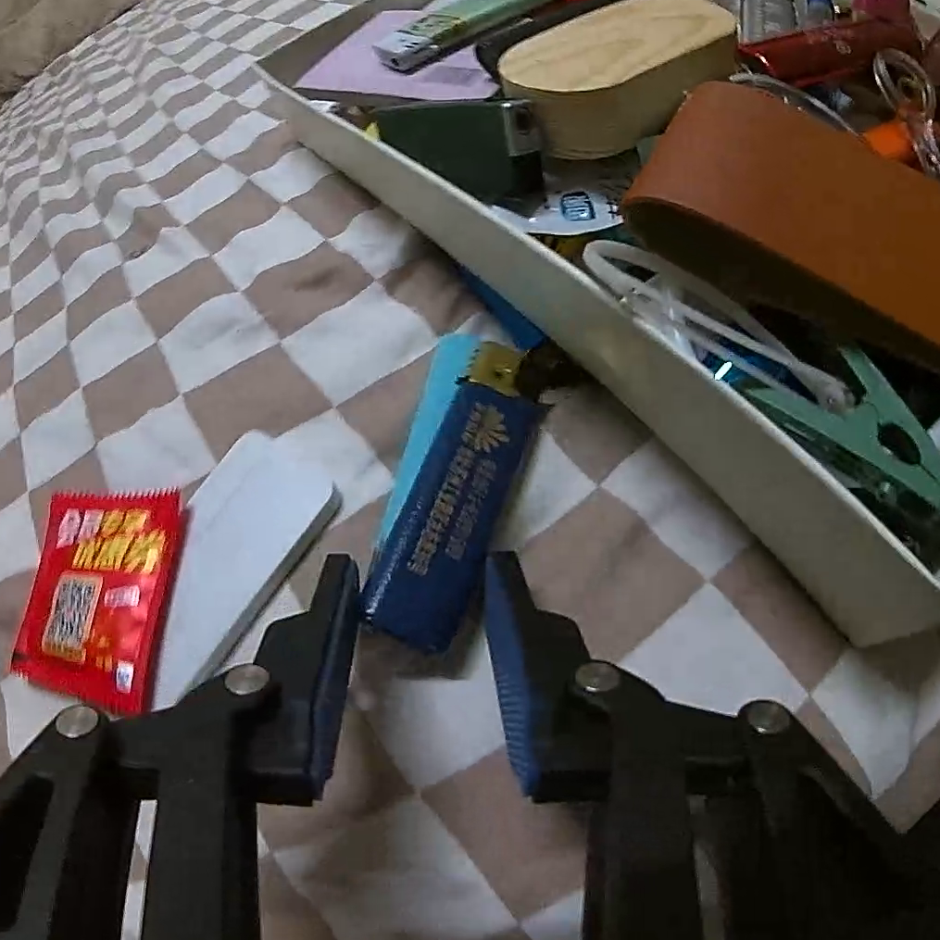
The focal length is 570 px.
Input: Suppose wrapping paper unrolled sideways across the frame reached the red packet located at [94, 612] first and the blue lighter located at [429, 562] second. Which edge, left or right, did it start at? Return JSON.
Output: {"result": "left"}
Input: Suppose the red packet located at [94, 612] gets towed away from the blue lighter. Which side of the red packet located at [94, 612] is at the back, right or left? Return JSON.
Output: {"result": "right"}
